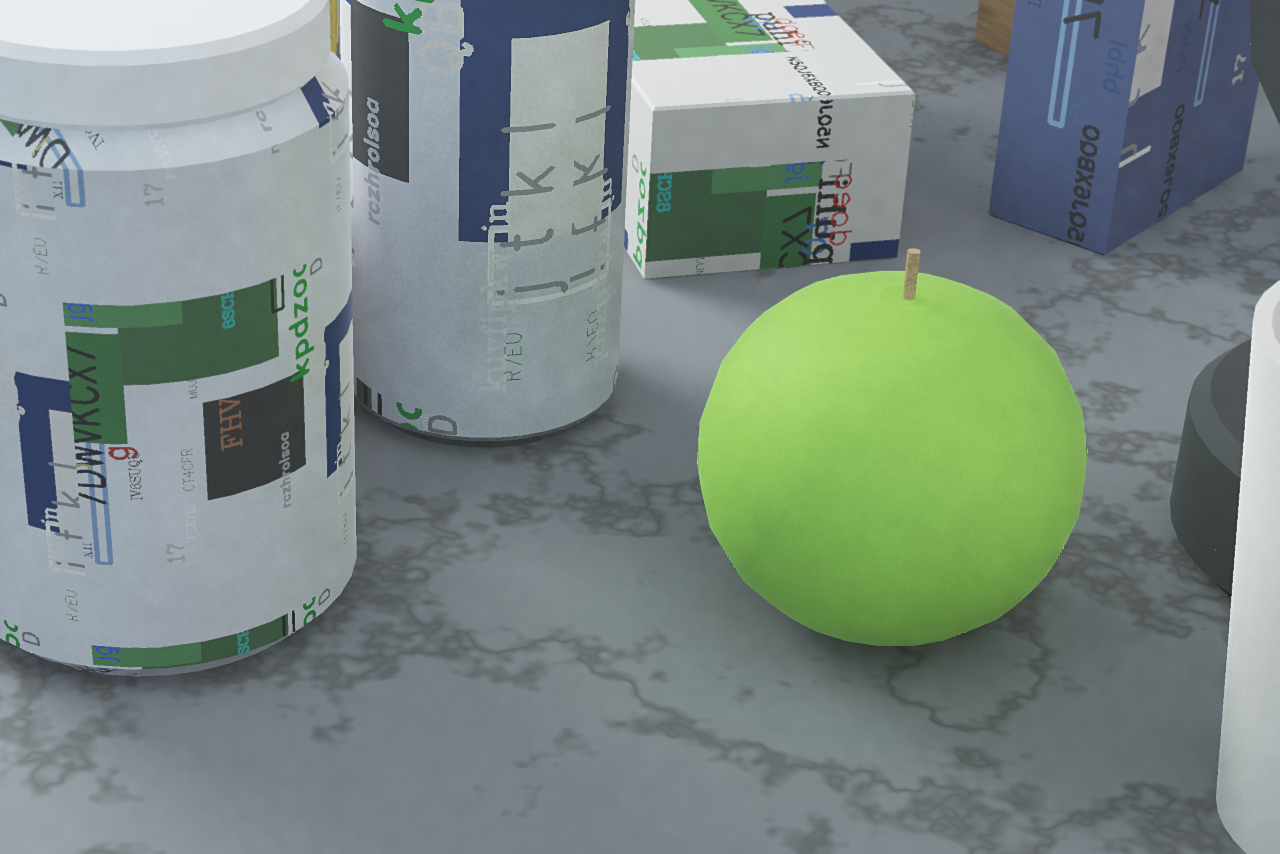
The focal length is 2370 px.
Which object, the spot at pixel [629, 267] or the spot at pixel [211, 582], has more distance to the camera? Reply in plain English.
The spot at pixel [629, 267], I'd say.
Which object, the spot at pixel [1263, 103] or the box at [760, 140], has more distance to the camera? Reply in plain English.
The spot at pixel [1263, 103], I'd say.
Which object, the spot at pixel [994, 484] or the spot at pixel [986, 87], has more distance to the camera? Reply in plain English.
The spot at pixel [986, 87], I'd say.
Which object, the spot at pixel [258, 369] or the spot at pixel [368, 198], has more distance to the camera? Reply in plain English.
The spot at pixel [368, 198], I'd say.
